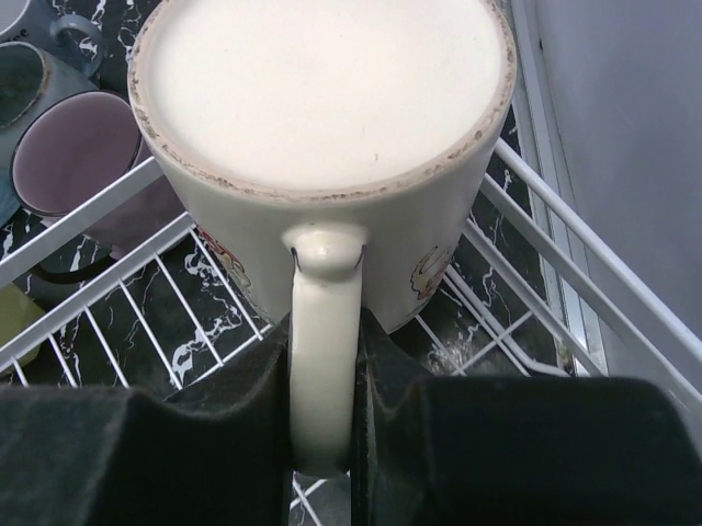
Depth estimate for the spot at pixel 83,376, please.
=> Measured from the camera, the spot at pixel 83,376 is 306 mm away.
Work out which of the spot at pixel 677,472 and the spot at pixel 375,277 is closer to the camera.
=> Of the spot at pixel 677,472 and the spot at pixel 375,277, the lower depth value goes to the spot at pixel 677,472.
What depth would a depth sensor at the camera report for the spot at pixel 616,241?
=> The spot at pixel 616,241 has a depth from the camera of 254 mm.
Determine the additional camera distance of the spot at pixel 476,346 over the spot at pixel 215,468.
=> How much farther the spot at pixel 476,346 is than the spot at pixel 215,468 from the camera: 219 mm.
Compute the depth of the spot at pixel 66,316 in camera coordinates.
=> The distance between the lens and the spot at pixel 66,316 is 314 mm.
